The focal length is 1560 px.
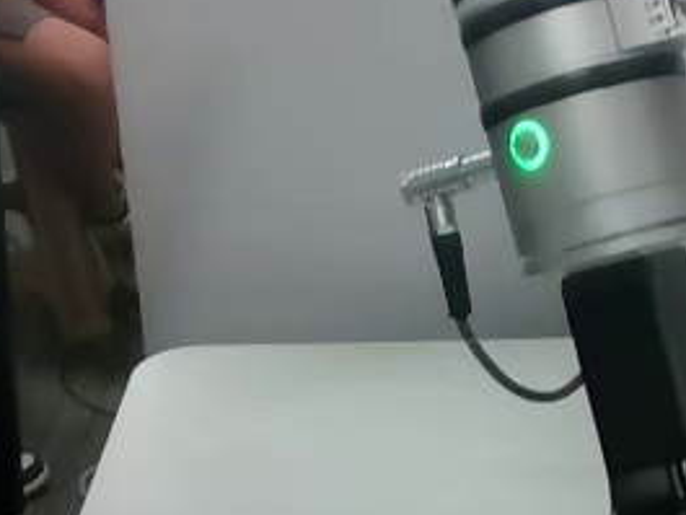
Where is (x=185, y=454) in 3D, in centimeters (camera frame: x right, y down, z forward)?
(-6.5, 8.1, 64.6)

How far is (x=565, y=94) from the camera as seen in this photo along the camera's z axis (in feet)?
1.238

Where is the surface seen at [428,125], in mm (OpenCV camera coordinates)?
(41, -63, 750)

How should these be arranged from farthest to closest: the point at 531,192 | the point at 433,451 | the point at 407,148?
the point at 407,148 > the point at 433,451 > the point at 531,192

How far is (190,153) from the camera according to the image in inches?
30.27

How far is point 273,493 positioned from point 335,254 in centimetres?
19.2

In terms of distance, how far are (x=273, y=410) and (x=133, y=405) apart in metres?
0.061

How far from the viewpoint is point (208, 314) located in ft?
2.621

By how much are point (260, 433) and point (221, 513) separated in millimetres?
64

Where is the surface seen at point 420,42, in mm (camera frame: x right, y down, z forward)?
(36, -99, 735)

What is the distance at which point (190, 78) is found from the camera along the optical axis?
755mm

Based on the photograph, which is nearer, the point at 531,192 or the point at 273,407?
the point at 531,192

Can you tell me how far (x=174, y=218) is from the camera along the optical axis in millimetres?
783

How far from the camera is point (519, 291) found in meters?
0.776

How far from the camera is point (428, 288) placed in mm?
780

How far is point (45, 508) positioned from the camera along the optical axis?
1.971 meters

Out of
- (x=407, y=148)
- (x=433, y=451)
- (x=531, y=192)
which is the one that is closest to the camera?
(x=531, y=192)

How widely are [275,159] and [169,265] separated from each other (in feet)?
0.261

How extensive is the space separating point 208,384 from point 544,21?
36.1cm

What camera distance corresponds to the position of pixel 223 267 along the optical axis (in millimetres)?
789

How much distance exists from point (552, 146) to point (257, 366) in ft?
1.173

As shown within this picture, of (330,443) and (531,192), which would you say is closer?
(531,192)
